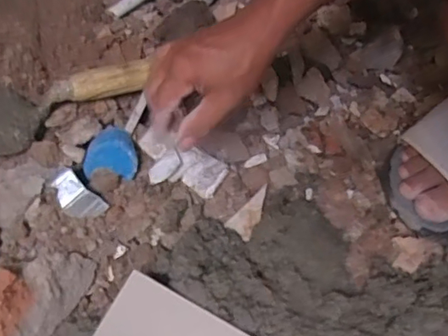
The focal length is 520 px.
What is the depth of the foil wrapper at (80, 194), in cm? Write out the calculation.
Endpoints: (57, 173), (101, 215)
Actual size ≈ 5.8 cm
Size in the image = sqrt((101 - 57)^2 + (215 - 173)^2) = 61 px
Distance from the camera = focal length * actual size / size in the image = 520 * 5.8 / 61 = 49.4 cm
